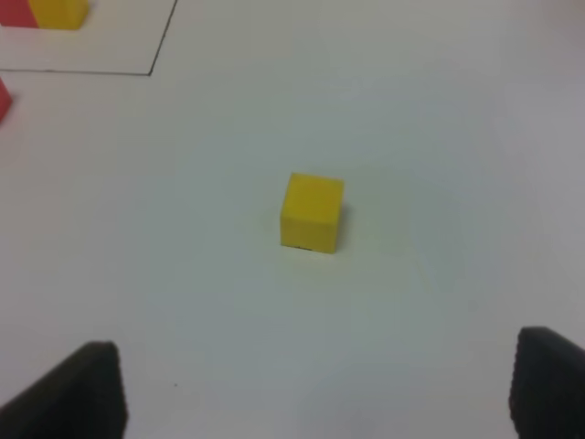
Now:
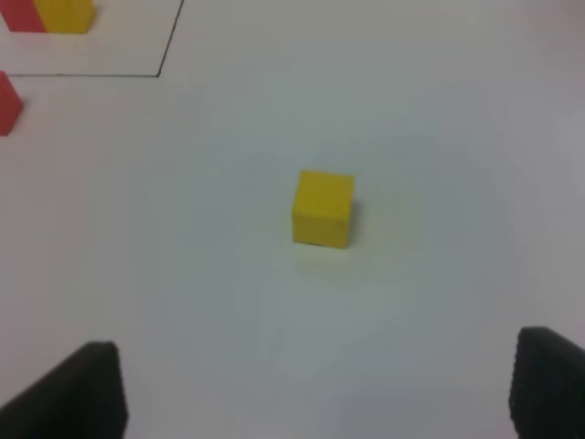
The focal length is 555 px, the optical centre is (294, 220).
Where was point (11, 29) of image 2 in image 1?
[3, 24]
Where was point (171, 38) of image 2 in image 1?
[164, 38]
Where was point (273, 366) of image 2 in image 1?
[259, 368]
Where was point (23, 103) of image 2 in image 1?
[12, 99]
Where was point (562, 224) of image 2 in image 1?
[547, 233]
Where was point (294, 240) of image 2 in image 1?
[282, 244]
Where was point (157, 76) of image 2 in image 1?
[149, 75]
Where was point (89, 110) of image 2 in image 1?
[79, 107]
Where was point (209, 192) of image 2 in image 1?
[199, 193]
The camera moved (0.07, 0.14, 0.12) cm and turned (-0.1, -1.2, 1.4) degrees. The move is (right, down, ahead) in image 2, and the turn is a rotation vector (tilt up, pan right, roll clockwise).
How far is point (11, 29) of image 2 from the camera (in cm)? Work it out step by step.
Match in image 1: (3, 24)
Lens distortion: small
Corrected for the turn = (3, 24) rotated by (0.1, 1.2, -1.4) degrees = (13, 32)
Shift in y = 32 - 29 = 3 px, too small to triangulate
Estimated depth ≈ 57.8 cm
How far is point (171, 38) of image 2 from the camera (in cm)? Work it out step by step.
Match in image 1: (164, 38)
Lens distortion: small
Corrected for the turn = (164, 38) rotated by (0.1, 1.2, -1.4) degrees = (172, 41)
Shift in y = 41 - 38 = 3 px, too small to triangulate
Estimated depth ≈ 57.4 cm
